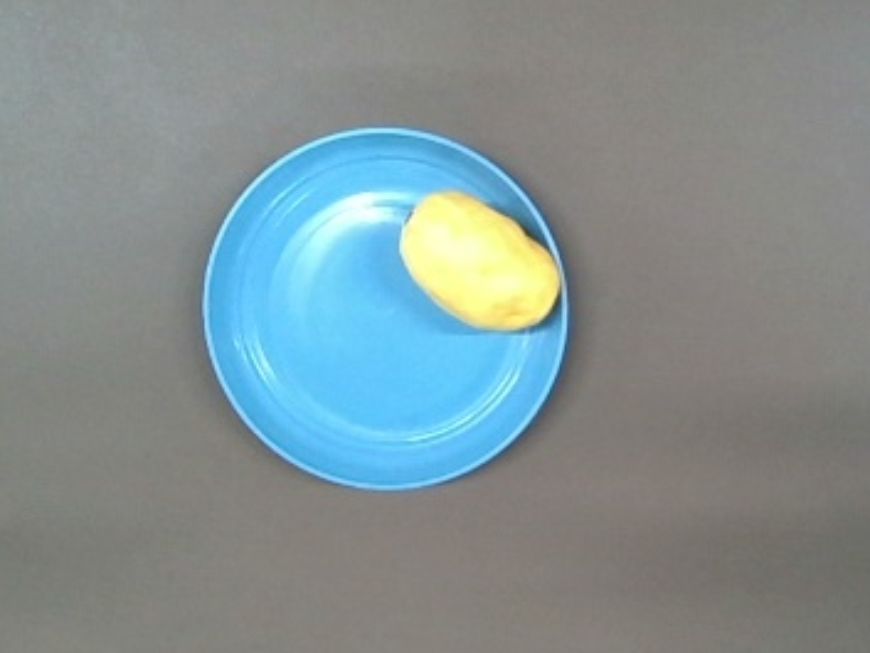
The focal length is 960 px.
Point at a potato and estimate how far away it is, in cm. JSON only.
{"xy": [469, 257], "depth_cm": 48.6}
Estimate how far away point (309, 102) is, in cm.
53.0
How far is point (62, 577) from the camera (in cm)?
56.4
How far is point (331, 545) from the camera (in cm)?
56.4
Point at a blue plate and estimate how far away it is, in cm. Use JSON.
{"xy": [353, 375], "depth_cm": 54.5}
